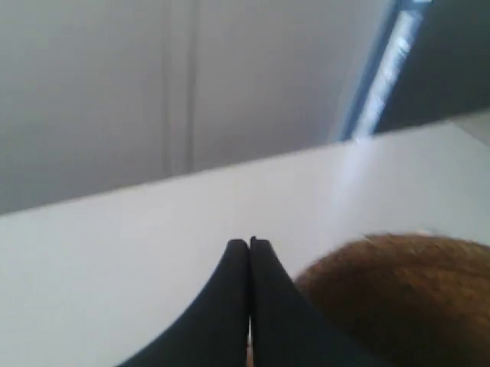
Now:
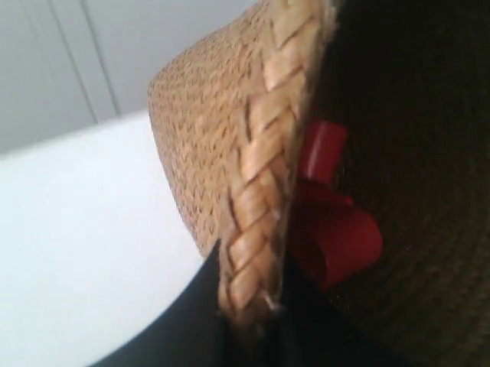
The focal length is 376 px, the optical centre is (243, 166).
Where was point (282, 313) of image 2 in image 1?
on the gripper
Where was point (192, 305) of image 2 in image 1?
on the gripper
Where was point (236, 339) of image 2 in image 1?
on the gripper
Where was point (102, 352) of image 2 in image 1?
out of view
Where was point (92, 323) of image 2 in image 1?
out of view
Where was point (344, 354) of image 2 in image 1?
on the gripper
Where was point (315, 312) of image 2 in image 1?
on the gripper
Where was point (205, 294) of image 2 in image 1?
on the gripper
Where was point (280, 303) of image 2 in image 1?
on the gripper
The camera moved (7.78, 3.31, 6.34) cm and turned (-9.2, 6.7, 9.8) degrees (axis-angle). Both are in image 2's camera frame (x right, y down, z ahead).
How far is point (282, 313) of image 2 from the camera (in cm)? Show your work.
Same point in image 1: it moves with the camera, so can't triangulate
Depth by eye ≈ 7.5 cm
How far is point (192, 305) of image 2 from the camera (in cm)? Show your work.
Same point in image 1: it moves with the camera, so can't triangulate
Depth by eye ≈ 7.8 cm
